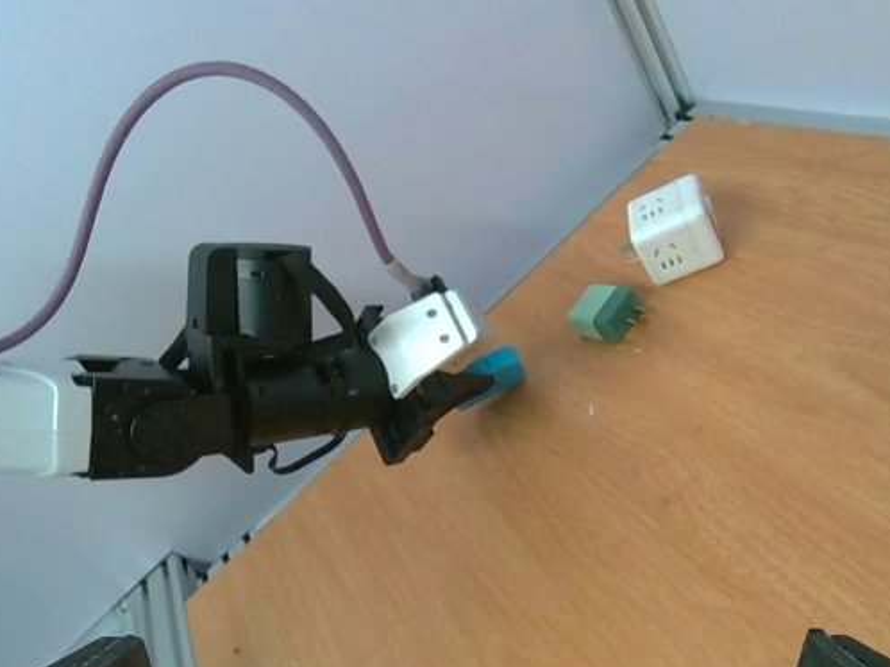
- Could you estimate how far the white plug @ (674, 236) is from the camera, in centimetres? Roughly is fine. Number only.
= 53
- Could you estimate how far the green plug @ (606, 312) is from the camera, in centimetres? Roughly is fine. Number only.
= 55
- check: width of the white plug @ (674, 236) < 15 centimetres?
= yep
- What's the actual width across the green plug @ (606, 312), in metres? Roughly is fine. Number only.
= 0.05
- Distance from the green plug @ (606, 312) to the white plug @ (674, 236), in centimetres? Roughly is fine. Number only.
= 7
